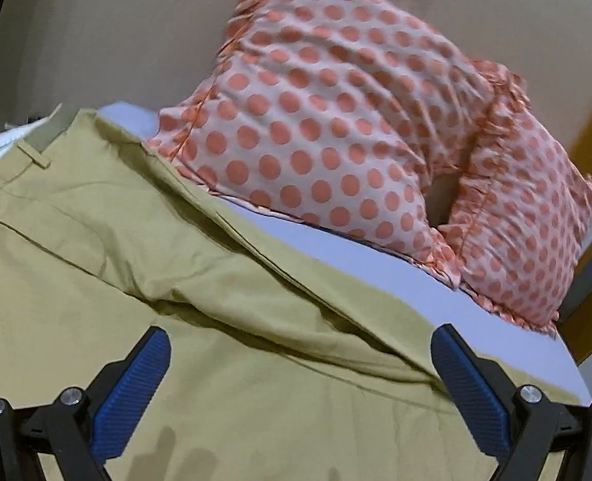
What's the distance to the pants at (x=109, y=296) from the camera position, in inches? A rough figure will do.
8 inches or so.
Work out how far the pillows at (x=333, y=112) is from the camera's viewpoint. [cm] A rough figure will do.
Around 39 centimeters.
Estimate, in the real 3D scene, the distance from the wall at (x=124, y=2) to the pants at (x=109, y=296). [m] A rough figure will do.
They're about 0.56 meters apart.
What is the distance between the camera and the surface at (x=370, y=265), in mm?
415 millimeters, roughly.
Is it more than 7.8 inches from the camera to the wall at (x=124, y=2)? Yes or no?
Yes.
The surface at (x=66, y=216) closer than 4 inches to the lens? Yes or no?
No.
